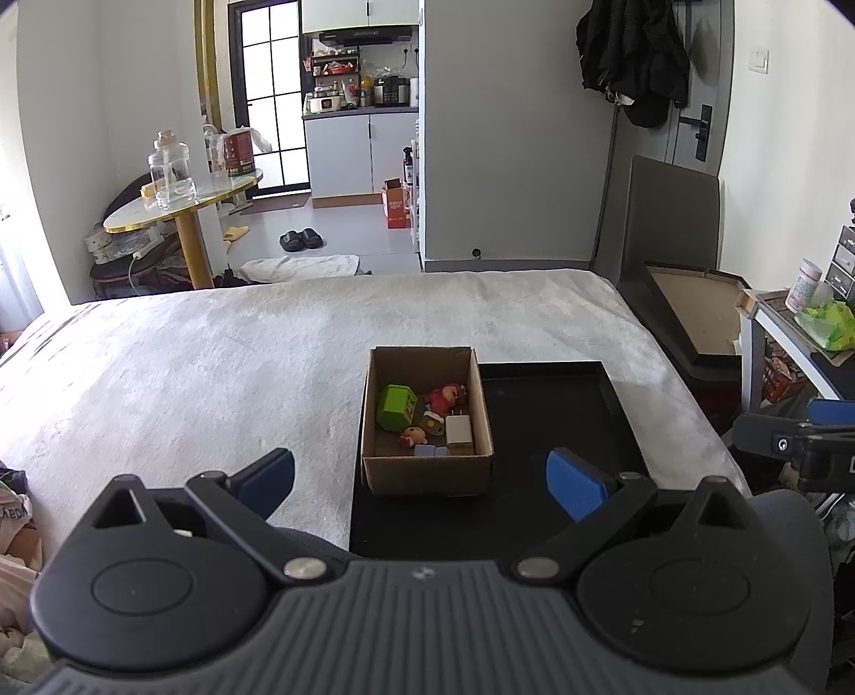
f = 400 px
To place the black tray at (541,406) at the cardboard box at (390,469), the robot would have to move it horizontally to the left in the image.
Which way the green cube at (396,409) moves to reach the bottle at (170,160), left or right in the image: left.
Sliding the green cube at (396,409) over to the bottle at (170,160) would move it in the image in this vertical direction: up.
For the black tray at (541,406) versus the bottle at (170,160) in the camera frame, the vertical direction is down.
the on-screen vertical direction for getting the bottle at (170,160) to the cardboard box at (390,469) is down
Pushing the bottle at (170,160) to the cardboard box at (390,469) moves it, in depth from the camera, closer
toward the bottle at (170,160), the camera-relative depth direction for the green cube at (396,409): farther
